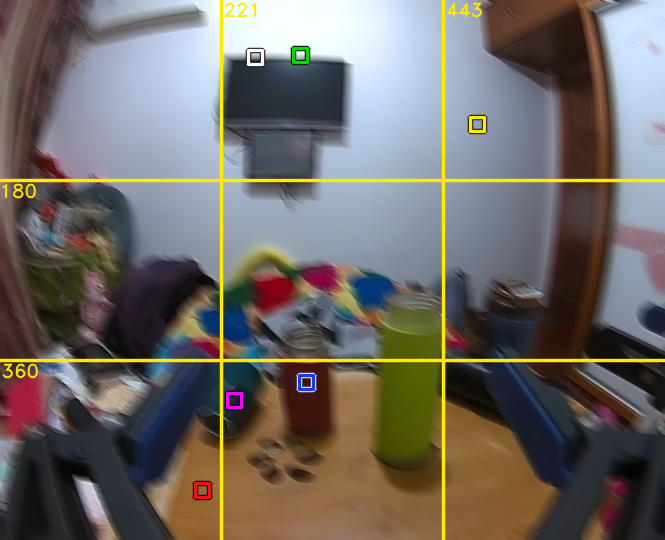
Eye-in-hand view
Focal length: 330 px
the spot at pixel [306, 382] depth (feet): 1.1
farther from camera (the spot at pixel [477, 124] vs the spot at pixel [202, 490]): spot at pixel [477, 124]
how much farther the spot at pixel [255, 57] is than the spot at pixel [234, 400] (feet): 4.3
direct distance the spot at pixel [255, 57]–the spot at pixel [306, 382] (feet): 6.5
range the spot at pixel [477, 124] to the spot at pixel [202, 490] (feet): 8.1
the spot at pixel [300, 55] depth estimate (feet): 5.7
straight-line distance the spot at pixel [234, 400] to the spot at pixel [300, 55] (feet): 6.7
